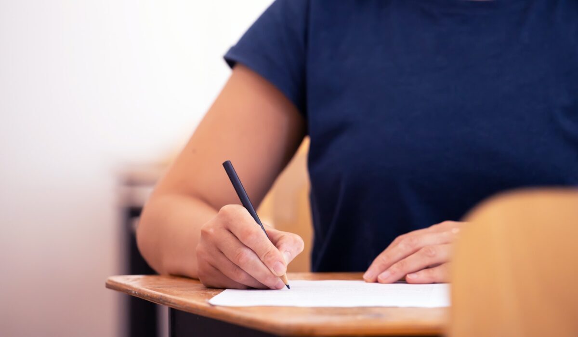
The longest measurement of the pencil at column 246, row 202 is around 17.6 centimetres.
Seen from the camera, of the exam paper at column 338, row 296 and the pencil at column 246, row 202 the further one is the pencil.
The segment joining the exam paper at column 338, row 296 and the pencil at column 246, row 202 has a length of 21.5 centimetres.
